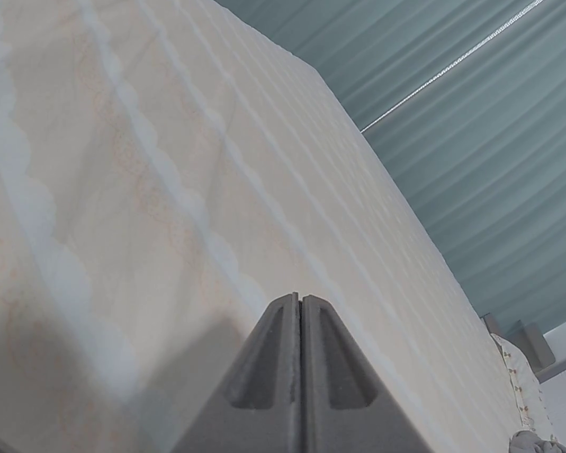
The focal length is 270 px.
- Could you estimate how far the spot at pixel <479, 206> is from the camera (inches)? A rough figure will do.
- It's roughly 48 in from the lens.
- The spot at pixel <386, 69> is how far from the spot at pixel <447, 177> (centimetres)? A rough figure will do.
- It's about 64 cm.
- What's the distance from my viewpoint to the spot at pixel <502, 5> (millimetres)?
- About 823 mm from the camera.
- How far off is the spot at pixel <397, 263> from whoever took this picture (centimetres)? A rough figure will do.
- Close to 41 cm.
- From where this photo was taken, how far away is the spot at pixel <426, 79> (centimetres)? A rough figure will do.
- 112 cm, roughly.
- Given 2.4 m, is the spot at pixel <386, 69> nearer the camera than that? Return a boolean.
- true
